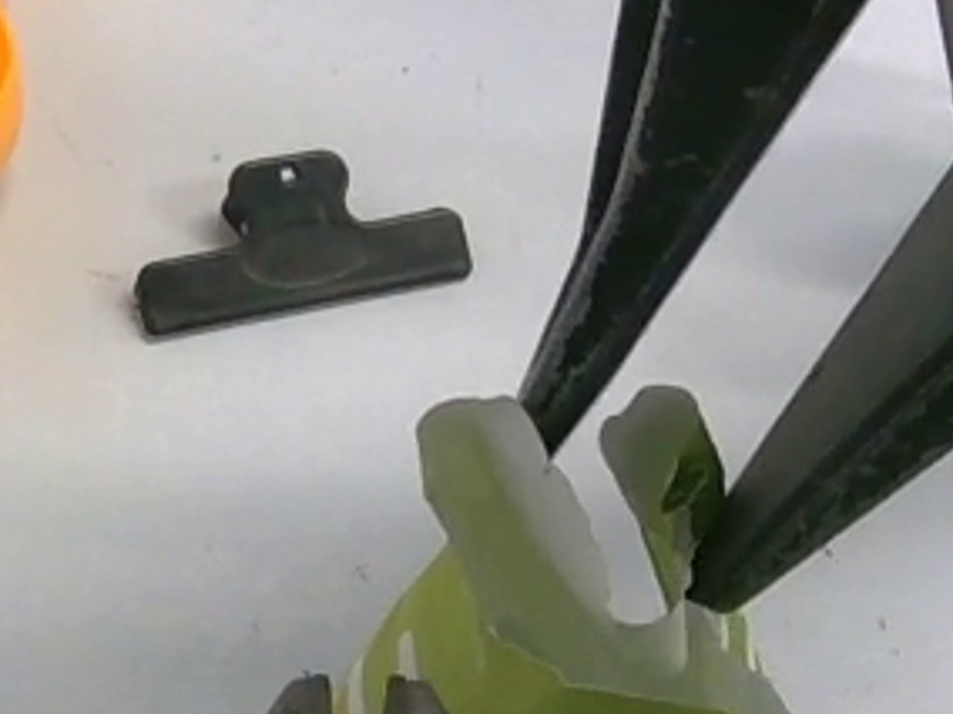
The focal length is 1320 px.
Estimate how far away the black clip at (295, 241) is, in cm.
39.3
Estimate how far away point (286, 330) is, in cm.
38.7
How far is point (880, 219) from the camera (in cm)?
44.0
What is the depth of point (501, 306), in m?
0.402
